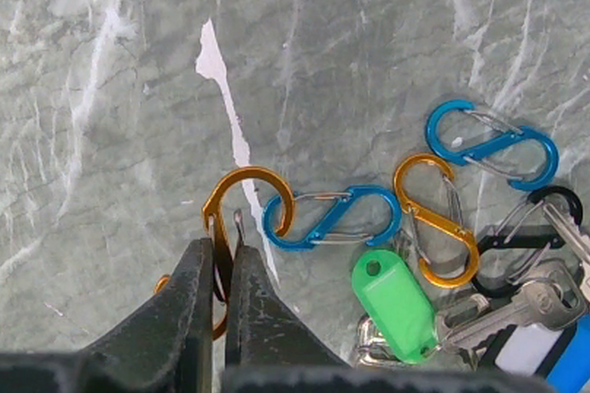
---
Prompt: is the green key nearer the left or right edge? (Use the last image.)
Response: right

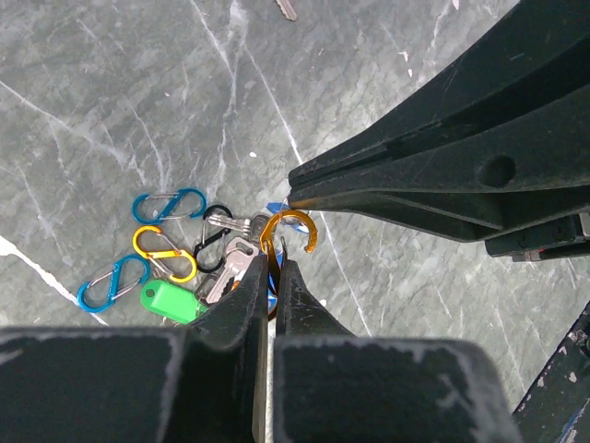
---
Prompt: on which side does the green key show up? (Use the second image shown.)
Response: left

